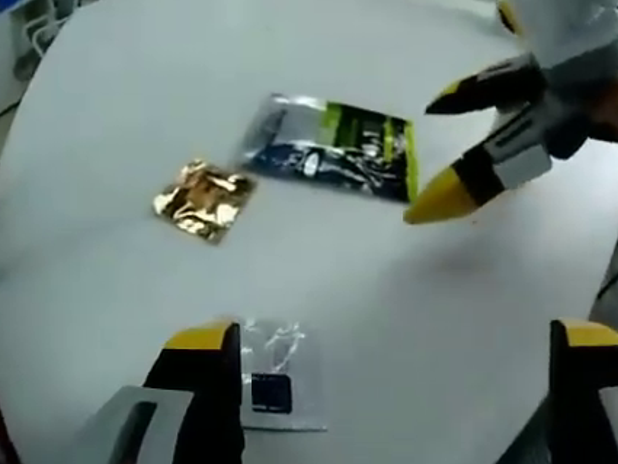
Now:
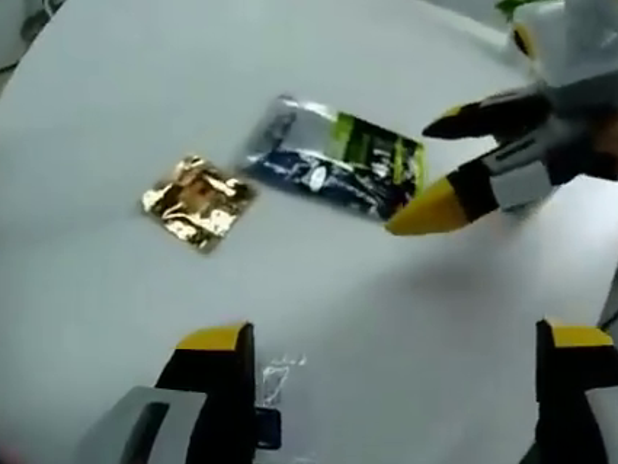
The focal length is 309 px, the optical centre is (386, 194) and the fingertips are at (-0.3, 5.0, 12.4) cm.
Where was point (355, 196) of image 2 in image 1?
[347, 176]
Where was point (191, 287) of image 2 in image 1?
[202, 278]
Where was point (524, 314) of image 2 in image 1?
[528, 279]
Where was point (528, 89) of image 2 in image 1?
[522, 59]
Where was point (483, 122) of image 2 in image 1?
[484, 95]
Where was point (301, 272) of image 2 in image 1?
[302, 252]
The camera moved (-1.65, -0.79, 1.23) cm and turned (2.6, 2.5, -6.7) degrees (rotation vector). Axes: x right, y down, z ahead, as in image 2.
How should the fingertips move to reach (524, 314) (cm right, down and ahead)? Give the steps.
In image 1: (528, 279)
Lens distortion: too large to triangulate
Depth by eye ≈ 22.6 cm
Right of the camera ≈ 11.5 cm
Down from the camera ≈ 10.1 cm
Offset = (right, down, depth) − fingertips = (11.5, 10.1, 22.6) − (-0.3, 5.0, 12.4) = (11.8, 5.1, 10.2) cm
Is that point where the fingertips would close? no
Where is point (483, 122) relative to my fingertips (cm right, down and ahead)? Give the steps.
In image 1: (484, 95)
Lens distortion: small
Without the rotation = (484, 95) rotated by (-2.6, -2.5, 6.7) degrees = (478, 122)
Shift in x = 478 − 483 = -5 px, too small to triangulate
Depth by eye ≈ 24.3 cm
Right of the camera ≈ 8.1 cm
Down from the camera ≈ -5.9 cm
Offset = (right, down, depth) − fingertips = (8.1, -5.9, 24.3) − (-0.3, 5.0, 12.4) = (8.4, -10.9, 11.9) cm
Is that point where the fingertips would close? no
